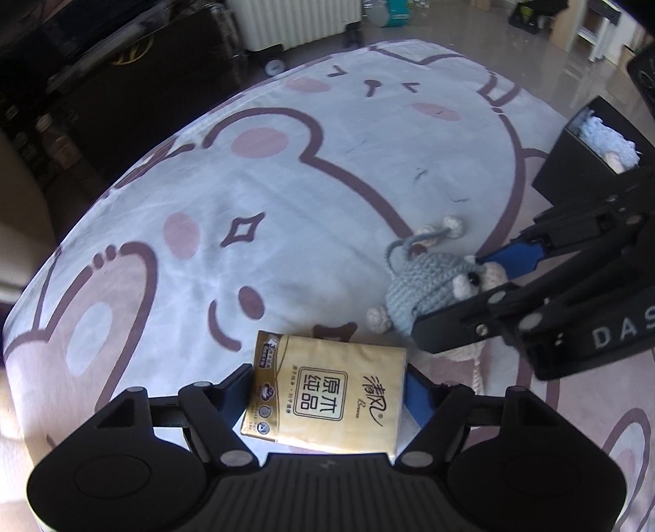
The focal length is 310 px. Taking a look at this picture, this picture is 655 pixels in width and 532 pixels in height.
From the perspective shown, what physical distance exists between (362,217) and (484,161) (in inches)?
5.07

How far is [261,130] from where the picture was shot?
0.242 m

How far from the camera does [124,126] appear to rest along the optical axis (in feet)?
1.282

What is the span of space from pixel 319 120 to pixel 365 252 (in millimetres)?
148

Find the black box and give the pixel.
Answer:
[581,172]

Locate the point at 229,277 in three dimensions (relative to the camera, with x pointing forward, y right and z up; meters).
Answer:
(0.191, -0.063, 0.014)

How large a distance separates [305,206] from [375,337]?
104mm

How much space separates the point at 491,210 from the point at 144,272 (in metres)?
0.264

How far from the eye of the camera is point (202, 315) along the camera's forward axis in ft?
0.601

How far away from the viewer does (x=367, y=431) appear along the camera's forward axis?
11.9 cm

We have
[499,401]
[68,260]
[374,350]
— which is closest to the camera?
[499,401]

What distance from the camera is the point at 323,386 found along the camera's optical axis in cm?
12.8

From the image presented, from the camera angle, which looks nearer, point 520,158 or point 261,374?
point 261,374

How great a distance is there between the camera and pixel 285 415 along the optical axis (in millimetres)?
126

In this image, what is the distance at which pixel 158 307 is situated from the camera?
188 mm

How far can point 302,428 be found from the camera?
0.404 feet

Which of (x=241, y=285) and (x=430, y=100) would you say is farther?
(x=430, y=100)

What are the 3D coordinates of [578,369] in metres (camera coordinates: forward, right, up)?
(0.061, 0.069, -0.019)
